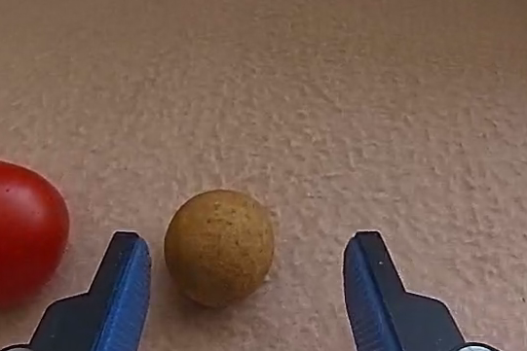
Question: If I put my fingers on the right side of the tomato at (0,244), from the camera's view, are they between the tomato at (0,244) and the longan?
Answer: yes

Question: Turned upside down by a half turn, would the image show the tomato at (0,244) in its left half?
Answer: no

